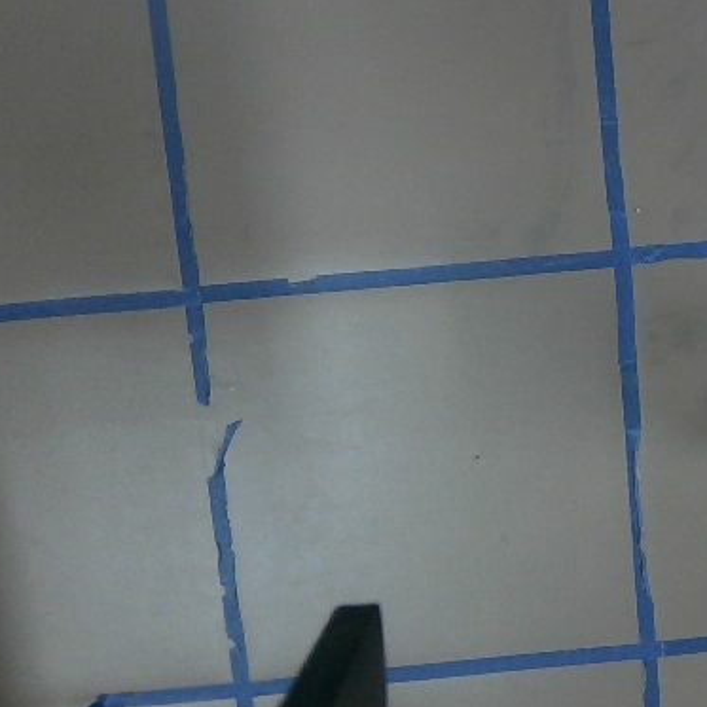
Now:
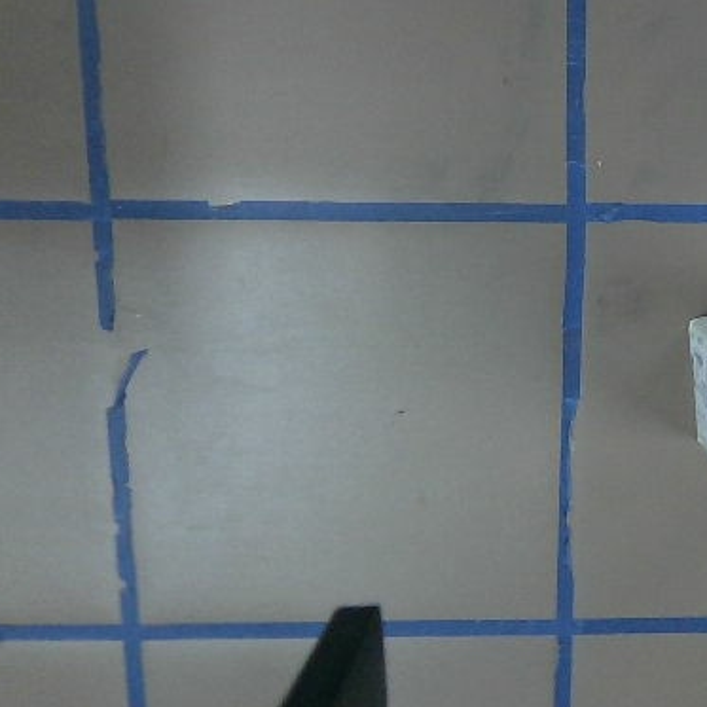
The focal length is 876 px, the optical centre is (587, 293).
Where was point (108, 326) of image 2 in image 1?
[205, 402]
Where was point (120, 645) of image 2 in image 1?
[233, 703]
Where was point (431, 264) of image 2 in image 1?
[494, 317]
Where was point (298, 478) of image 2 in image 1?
[387, 528]
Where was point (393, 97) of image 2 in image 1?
[448, 169]
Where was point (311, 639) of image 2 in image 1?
[410, 683]
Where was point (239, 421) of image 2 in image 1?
[330, 479]
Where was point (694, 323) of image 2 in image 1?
out of view
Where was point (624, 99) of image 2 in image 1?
[656, 150]
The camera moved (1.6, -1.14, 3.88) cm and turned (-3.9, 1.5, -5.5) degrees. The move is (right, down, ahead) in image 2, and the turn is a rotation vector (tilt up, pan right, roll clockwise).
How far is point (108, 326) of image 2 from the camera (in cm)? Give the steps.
In image 1: (205, 402)
Lens distortion: small
Without the rotation = (205, 402) rotated by (3.9, -1.5, 5.5) degrees = (173, 305)
Parallax in x = 173 - 108 = 65 px
Pixels from centre = 173 - 587 = -414 px
Depth = (focal length * move right - pixels from centre * move ahead) / parallax = (876 * 1.6 - (-414) * 3.88) / 65 = (1401.6 - (-1606.32)) / 65 = 3007.92 / 65 = 46.3 cm
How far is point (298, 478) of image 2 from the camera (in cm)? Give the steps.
In image 1: (387, 528)
Lens distortion: small
Without the rotation = (387, 528) rotated by (3.9, -1.5, 5.5) degrees = (347, 446)
Parallax in x = 347 - 298 = 49 px
Pixels from centre = 347 - 587 = -240 px
Depth = (focal length * move right - pixels from centre * move ahead) / parallax = (876 * 1.6 - (-240) * 3.88) / 49 = (1401.6 - (-931.2)) / 49 = 2332.8 / 49 = 47.6 cm
